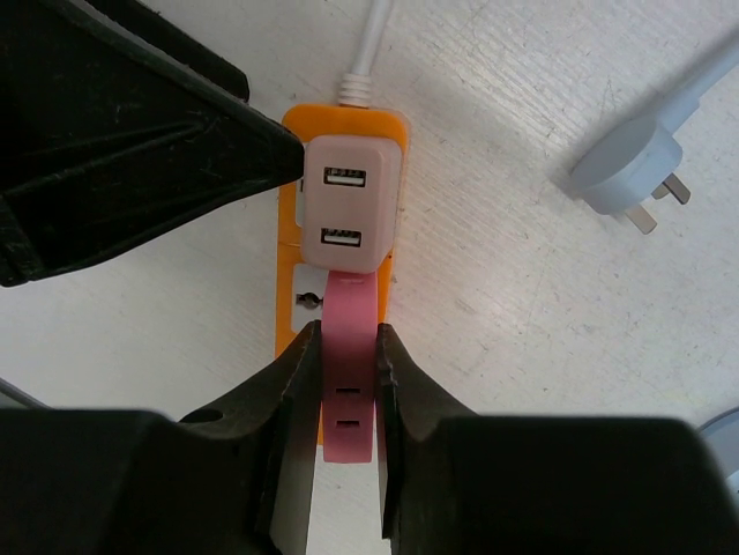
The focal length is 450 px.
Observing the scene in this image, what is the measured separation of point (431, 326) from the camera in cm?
22.8

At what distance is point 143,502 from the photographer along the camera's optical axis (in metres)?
0.034

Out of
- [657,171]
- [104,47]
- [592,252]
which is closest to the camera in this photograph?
[104,47]

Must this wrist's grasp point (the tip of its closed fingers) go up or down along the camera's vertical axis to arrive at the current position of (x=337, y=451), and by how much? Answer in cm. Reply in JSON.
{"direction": "down", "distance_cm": 3.8}

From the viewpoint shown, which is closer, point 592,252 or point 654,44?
point 654,44

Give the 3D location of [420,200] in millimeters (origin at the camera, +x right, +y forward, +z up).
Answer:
(23, 205, 38)

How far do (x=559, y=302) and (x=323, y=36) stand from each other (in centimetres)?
15.8

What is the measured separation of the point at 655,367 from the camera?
220 mm

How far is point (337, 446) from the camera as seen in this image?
0.147 metres

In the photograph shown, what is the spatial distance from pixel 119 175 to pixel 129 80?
0.024 metres

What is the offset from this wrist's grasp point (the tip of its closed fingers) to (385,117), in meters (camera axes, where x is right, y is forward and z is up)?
(0.012, 0.016, 0.078)

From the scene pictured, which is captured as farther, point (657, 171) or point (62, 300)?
point (62, 300)

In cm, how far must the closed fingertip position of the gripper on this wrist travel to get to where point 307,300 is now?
5.3

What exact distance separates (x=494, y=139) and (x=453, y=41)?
43 millimetres

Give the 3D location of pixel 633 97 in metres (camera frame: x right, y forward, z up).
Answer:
(0.105, 0.179, 0.075)

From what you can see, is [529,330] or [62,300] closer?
[529,330]

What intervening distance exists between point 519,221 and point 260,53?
5.28 inches

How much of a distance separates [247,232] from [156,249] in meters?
0.052

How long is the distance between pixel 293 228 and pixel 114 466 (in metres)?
0.159

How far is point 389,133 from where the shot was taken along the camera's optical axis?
16.7cm

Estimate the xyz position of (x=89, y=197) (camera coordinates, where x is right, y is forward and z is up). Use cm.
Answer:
(-7.2, 11.5, 2.2)

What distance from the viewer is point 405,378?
3.80 inches

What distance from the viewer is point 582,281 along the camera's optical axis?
8.23 inches

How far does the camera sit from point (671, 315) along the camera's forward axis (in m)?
0.209

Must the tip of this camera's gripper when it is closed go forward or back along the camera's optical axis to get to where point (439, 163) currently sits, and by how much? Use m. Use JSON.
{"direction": "forward", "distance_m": 0.049}

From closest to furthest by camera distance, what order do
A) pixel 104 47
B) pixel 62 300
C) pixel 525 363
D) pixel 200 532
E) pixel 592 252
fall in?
1. pixel 200 532
2. pixel 104 47
3. pixel 592 252
4. pixel 525 363
5. pixel 62 300

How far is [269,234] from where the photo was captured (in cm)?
22.1
